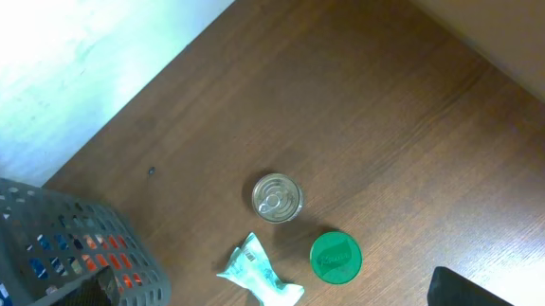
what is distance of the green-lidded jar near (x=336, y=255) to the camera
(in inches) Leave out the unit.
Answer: 15.3
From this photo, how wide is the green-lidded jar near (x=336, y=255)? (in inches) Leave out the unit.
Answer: 2.5
